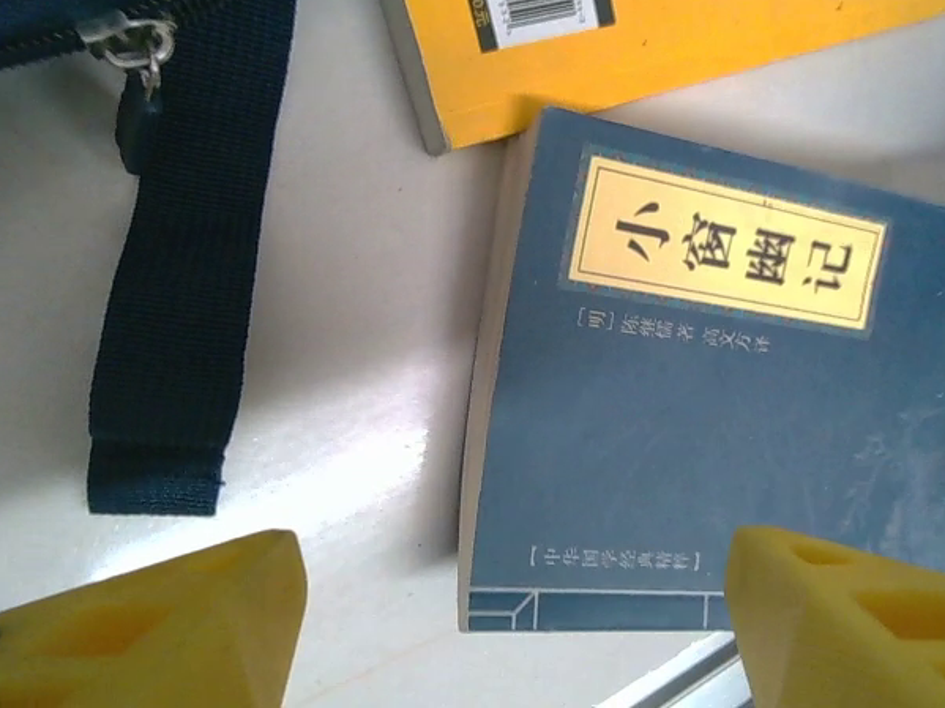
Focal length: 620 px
From the camera's view, which side of the yellow book at pixel (x=500, y=33) should you push, right or left, to slide it toward the strap at pixel (x=168, y=377)?
[A] left
[B] right
Answer:
[B] right
If a tool sweeps the strap at pixel (x=168, y=377) rightward in the camera image, does the strap at pixel (x=168, y=377) get closer to the navy book at pixel (x=729, y=341)?
[A] no
[B] yes
Answer:
[B] yes
A crop window is centered on the yellow book at pixel (x=500, y=33). To re-center it on the navy book at pixel (x=729, y=341), which way should it slide, right or left?
[A] right
[B] left
Answer:
[A] right
